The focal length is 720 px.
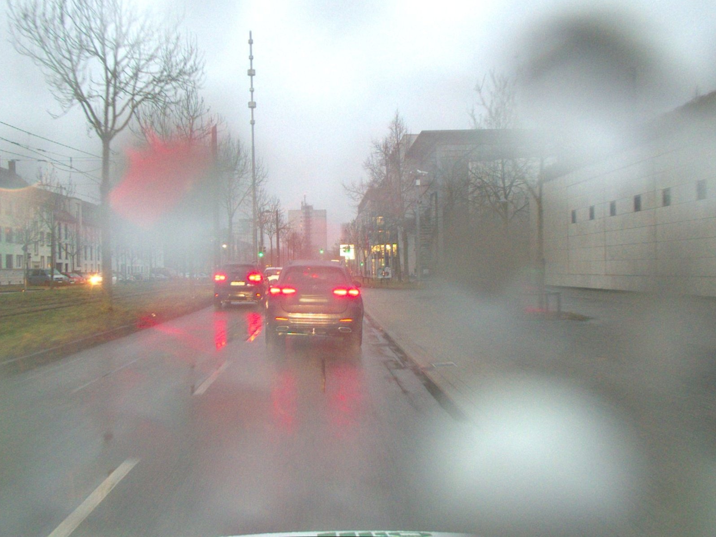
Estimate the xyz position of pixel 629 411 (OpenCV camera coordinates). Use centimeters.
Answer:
(269, 135, 726)

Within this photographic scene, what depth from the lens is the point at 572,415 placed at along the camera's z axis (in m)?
7.25

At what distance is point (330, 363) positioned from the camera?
12.8 m

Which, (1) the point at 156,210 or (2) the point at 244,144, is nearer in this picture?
(2) the point at 244,144

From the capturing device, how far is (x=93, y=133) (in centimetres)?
1924

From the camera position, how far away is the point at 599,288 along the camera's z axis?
108ft

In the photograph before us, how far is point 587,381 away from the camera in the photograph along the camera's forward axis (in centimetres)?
900

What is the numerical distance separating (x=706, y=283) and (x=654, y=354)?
572 inches

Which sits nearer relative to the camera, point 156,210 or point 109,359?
point 109,359

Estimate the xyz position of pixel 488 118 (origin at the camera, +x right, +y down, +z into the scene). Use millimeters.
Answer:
(3595, -3970, 20090)

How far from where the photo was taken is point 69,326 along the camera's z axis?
15219mm

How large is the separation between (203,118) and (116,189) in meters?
13.6

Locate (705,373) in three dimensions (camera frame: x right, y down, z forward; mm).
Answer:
(4337, 1248, 9185)

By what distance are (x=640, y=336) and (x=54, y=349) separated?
10356mm

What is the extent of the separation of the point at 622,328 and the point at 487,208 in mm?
36047

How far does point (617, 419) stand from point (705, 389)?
6.04 feet

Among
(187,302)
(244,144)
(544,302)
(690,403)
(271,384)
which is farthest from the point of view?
(244,144)

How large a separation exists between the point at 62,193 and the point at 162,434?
4294 cm

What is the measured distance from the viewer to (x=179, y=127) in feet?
109

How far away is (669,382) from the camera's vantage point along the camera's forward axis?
868cm

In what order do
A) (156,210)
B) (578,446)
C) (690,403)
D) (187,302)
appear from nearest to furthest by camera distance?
1. (578,446)
2. (690,403)
3. (187,302)
4. (156,210)

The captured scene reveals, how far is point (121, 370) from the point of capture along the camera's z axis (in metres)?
10.5

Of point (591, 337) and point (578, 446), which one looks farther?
point (591, 337)
